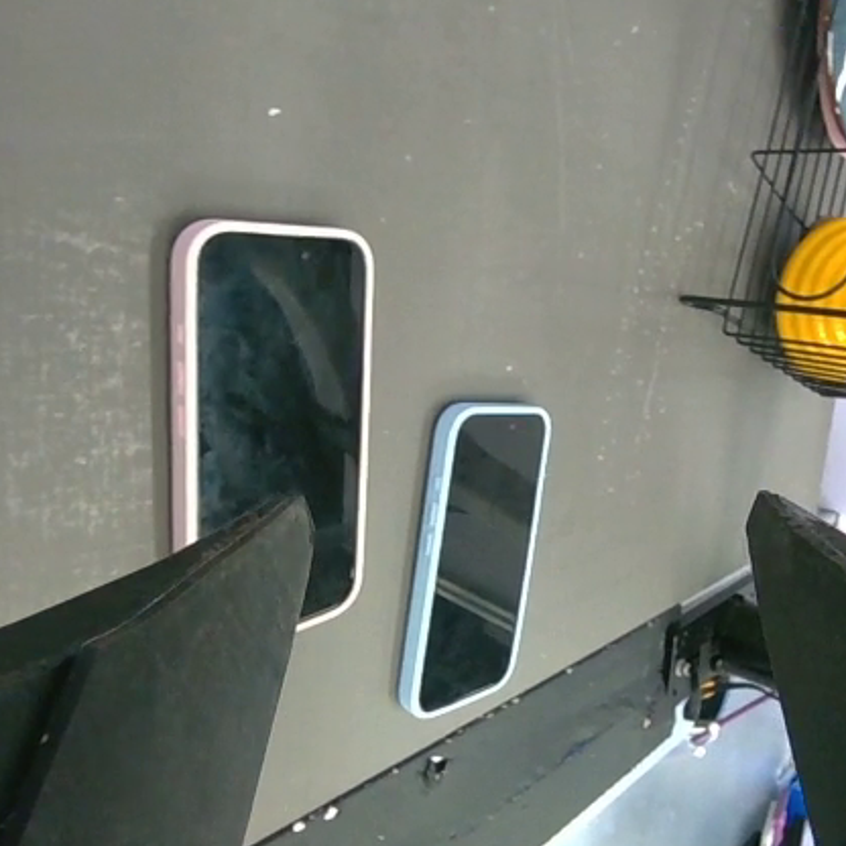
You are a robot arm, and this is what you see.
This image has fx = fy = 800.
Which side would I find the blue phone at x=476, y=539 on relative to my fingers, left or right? Left.
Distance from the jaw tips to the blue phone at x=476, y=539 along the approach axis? About 118 millimeters.
